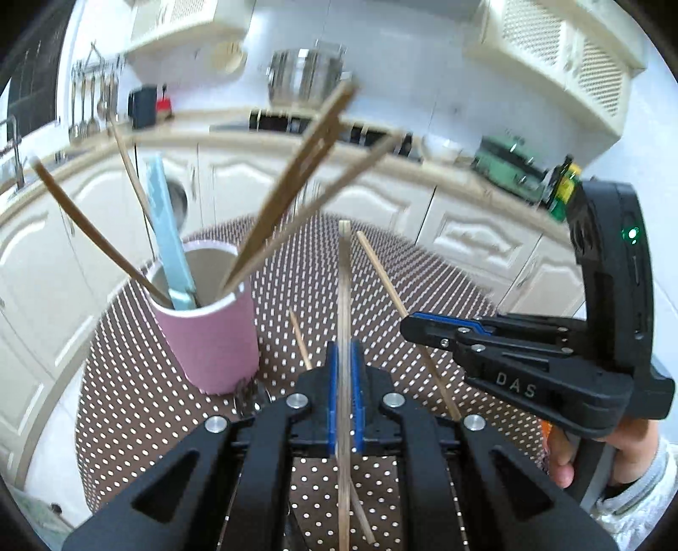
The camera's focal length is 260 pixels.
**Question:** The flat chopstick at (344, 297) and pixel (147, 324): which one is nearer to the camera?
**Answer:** The flat chopstick at (344, 297).

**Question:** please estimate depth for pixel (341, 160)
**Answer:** 66.6 cm.

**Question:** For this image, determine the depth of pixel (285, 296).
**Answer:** 30.6 cm.

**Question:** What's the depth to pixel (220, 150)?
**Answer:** 70.6 cm.

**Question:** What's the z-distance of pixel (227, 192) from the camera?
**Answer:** 79.9 cm.

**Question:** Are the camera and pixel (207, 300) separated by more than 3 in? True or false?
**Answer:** True.

